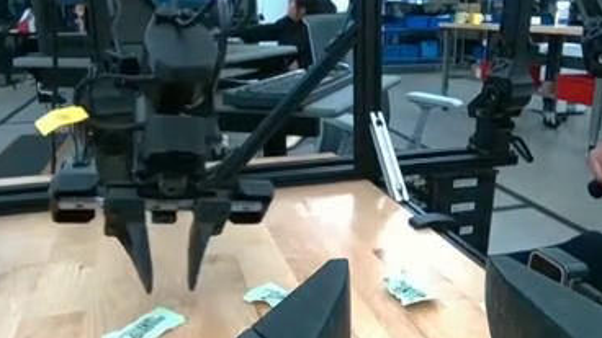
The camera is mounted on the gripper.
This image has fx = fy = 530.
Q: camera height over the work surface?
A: 0.256 meters
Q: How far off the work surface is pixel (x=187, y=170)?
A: 0.115 meters
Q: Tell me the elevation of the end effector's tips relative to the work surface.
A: 0.203 meters
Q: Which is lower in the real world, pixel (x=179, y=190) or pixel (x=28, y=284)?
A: Pixel (x=28, y=284)
